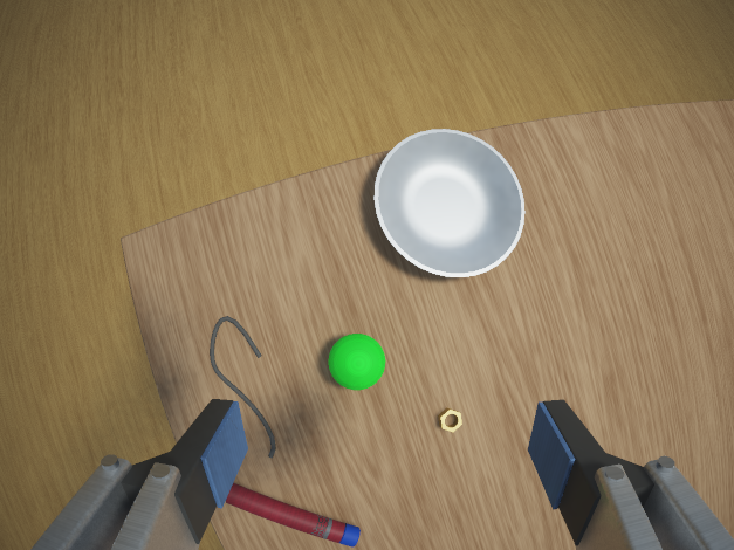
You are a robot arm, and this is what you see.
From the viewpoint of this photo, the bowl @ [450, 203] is 31.9cm away.
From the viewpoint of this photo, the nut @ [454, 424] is 29.3cm away.
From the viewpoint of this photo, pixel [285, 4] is 116.7cm away.
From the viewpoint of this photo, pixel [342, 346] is 26.6cm away.
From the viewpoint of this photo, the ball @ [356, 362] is 25.9cm away.
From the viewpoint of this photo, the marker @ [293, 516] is 26.0cm away.
